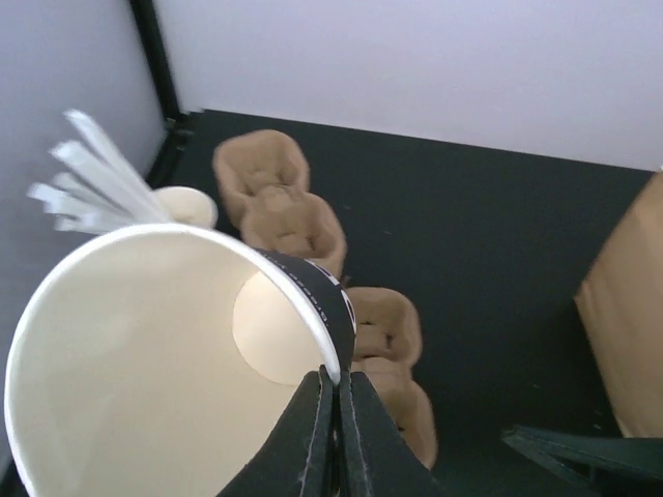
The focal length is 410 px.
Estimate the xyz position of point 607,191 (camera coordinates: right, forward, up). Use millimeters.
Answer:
(481, 705, 106)

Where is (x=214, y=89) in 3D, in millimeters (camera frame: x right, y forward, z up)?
(-203, 700, 280)

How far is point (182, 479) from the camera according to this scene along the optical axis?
0.417 feet

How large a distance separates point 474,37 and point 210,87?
0.432m

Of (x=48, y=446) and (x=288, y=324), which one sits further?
(x=288, y=324)

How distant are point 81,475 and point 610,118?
832 millimetres

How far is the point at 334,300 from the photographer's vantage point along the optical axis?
0.454 ft

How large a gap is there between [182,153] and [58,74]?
0.234 metres

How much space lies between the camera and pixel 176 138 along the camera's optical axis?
69.7cm

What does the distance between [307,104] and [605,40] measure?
45.6 cm

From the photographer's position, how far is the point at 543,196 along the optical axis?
0.683 m

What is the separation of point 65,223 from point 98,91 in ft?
0.865

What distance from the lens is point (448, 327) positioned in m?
0.536

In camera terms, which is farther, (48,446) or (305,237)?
(305,237)

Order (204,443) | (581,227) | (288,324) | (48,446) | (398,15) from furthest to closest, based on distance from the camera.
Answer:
1. (581,227)
2. (398,15)
3. (288,324)
4. (204,443)
5. (48,446)

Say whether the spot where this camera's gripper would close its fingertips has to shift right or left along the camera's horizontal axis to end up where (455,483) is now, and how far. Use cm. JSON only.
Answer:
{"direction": "right", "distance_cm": 13.2}

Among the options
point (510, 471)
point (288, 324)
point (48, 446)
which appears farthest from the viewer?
point (510, 471)

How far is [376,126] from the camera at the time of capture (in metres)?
0.739

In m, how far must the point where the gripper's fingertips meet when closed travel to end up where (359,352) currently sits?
0.409

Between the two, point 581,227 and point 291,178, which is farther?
point 581,227

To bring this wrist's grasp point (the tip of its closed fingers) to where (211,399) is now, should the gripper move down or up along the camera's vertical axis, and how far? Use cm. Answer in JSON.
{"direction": "down", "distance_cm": 2.4}

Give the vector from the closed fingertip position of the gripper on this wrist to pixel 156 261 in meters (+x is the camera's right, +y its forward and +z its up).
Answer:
(-0.054, 0.027, 0.030)

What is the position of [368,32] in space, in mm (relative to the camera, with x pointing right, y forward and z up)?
(53, 595, 322)

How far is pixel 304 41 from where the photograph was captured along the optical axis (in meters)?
0.615

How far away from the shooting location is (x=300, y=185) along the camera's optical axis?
19.23 inches

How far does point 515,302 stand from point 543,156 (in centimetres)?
32.6

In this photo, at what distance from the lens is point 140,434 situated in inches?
5.13
